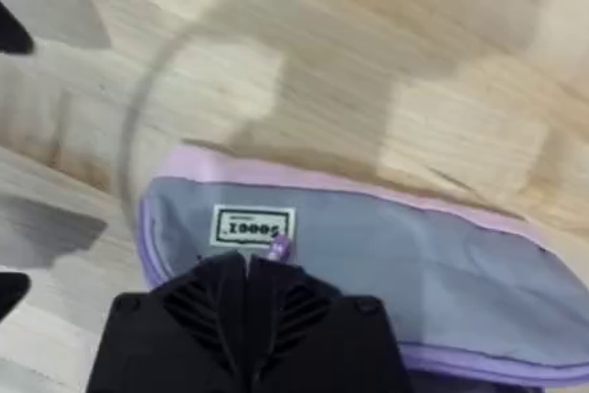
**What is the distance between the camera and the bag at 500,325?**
~0.211 m

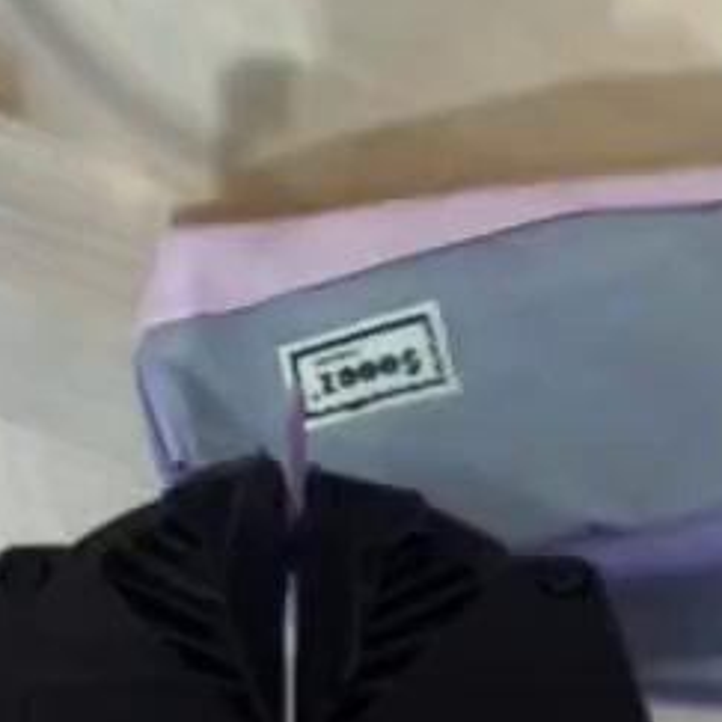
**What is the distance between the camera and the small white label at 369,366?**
~0.241 m

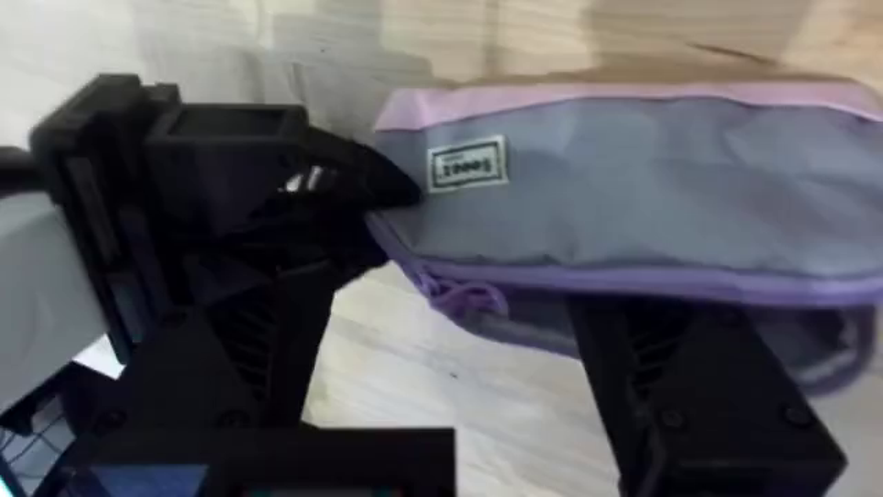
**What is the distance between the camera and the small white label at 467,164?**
~0.219 m

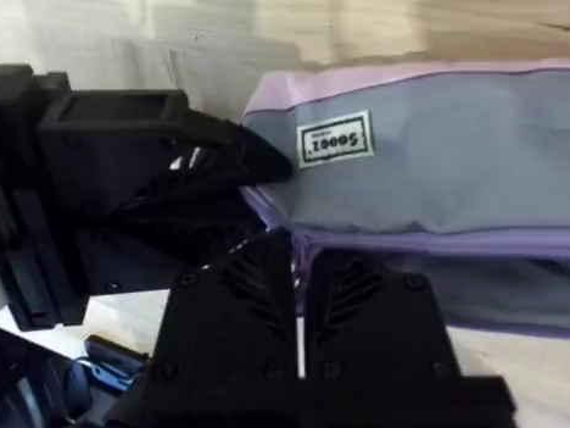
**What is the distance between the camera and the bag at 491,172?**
~0.171 m

